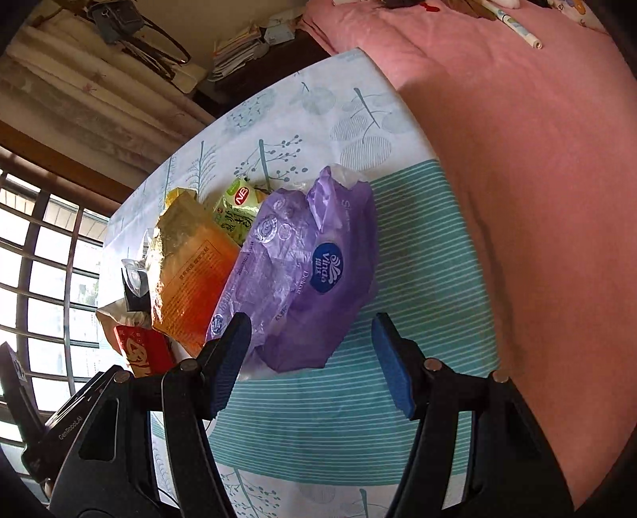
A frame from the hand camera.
**Question:** Find the depth of pixel (460, 272). Round it.
**Answer:** Approx. 14 centimetres

**Question:** distance pixel (460, 272) and pixel (197, 169)
Round it.
**Answer:** Approx. 32 centimetres

**Question:** Estimate how far pixel (210, 437) lies from pixel (148, 238) in the physical scene. Round it.
**Answer:** Approx. 24 centimetres

**Question:** Tell me the distance from the viewpoint to pixel (197, 169). Round it.
**Answer:** Approx. 30 centimetres

**Question:** Okay, pixel (148, 238) versus pixel (475, 289): which one's closer to the camera?
**Answer:** Pixel (475, 289)

**Question:** Is pixel (444, 264) nearer to the camera than pixel (210, 437), or the other way round?
**Answer:** Pixel (444, 264)

**Question:** what is distance of pixel (463, 325) to the camera
Round it.
**Answer:** Approx. 13 centimetres

**Question:** Please estimate how far pixel (444, 264) lies from pixel (463, 325). Round it.
**Answer:** Approx. 4 centimetres

